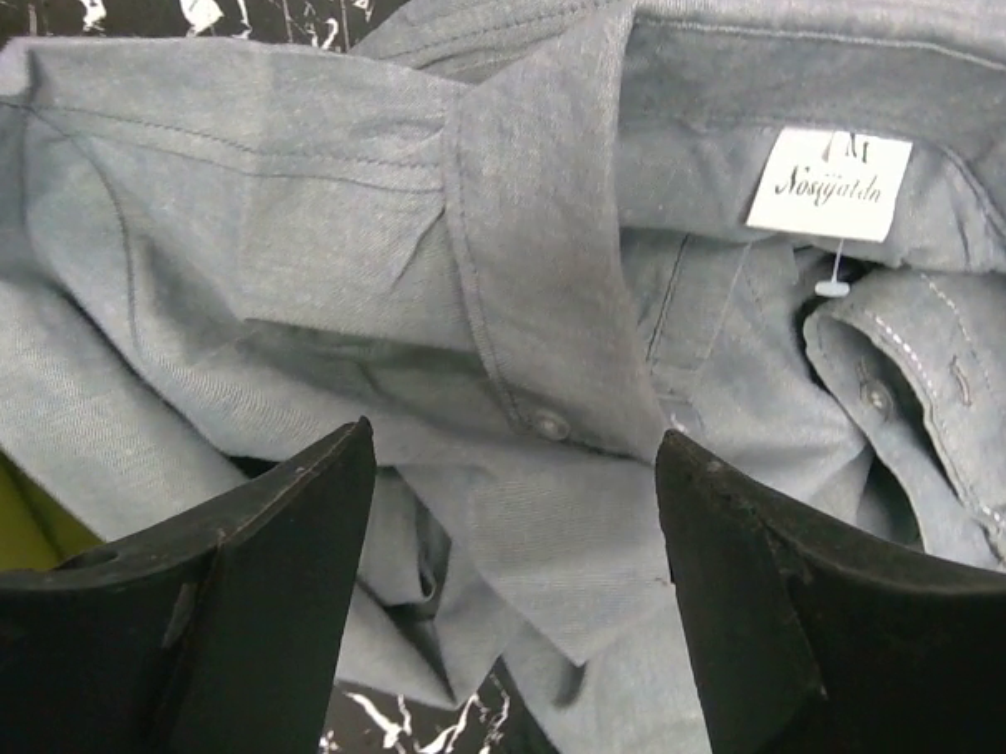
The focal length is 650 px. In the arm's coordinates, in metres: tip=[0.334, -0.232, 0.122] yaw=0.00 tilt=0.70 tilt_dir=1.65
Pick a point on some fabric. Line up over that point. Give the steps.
Fabric: pixel (462, 231)
Where the gripper would land: (518, 419)
Offset right in the picture ≈ -0.008 m
Offset up in the picture ≈ 0.047 m
Picture right, in the arm's axes = (cos(yaw), sin(yaw)) = (cos(0.00), sin(0.00)) = (1.000, 0.000)
Picture up, in the arm's axes = (-sin(yaw), cos(yaw)) = (0.000, 1.000)
Move = offset right × picture right + offset up × picture up = -0.008 × (1.000, 0.000) + 0.047 × (0.000, 1.000) = (-0.008, 0.047) m
New position = tip + move = (0.334, -0.232) + (-0.008, 0.047) = (0.326, -0.185) m
Length of the move = √((-0.008)² + 0.047²) = 0.048 m
Lined up before the move (within 0.02 m)? 0.048 ≥ 0.02, so no
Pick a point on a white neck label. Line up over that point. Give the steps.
White neck label: pixel (832, 181)
Where the gripper would land: (518, 419)
Offset right in the picture ≈ 0.069 m
Offset up in the picture ≈ 0.058 m
Picture right, in the arm's axes = (cos(yaw), sin(yaw)) = (cos(0.00), sin(0.00)) = (1.000, 0.000)
Picture up, in the arm's axes = (-sin(yaw), cos(yaw)) = (0.000, 1.000)
Move = offset right × picture right + offset up × picture up = 0.069 × (1.000, 0.000) + 0.058 × (0.000, 1.000) = (0.069, 0.058) m
New position = tip + move = (0.334, -0.232) + (0.069, 0.058) = (0.403, -0.174) m
Length of the move = √(0.069² + 0.058²) = 0.090 m
Lined up before the move (within 0.02 m)? 0.090 ≥ 0.02, so no
